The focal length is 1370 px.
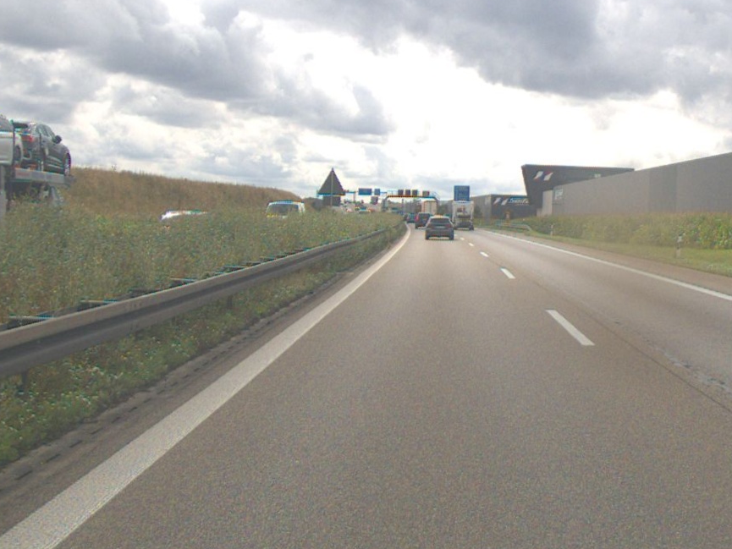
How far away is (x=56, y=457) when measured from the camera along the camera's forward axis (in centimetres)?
916

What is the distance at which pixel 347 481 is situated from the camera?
25.9ft

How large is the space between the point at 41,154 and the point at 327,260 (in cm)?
1081

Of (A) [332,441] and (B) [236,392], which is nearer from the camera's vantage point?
(A) [332,441]

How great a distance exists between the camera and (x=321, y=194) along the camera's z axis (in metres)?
58.2

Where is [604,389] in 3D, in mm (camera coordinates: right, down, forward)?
(2116, 978, 12065)

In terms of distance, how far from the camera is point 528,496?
7.62 meters

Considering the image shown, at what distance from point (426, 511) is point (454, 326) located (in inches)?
469

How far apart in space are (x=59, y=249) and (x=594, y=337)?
22.4 feet

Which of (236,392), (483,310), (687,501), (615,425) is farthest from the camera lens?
(483,310)

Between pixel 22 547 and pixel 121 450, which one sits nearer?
pixel 22 547

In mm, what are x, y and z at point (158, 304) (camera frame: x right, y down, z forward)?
(-1961, 274, 13202)

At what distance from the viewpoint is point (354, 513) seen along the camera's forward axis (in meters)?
7.17

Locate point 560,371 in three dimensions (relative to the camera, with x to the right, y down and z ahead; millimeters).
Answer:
(1928, 926, 13503)

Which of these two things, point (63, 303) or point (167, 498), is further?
point (63, 303)

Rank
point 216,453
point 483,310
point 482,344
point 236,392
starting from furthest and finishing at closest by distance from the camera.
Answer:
point 483,310, point 482,344, point 236,392, point 216,453

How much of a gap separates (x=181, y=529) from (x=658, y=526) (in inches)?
93.2

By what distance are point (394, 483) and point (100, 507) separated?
168 cm

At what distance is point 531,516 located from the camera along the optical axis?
7075 mm

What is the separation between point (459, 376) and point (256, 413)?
295 centimetres

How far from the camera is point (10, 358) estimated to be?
29.3 feet

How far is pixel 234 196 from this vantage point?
99.5 ft

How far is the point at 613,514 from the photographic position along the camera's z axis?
23.3 ft
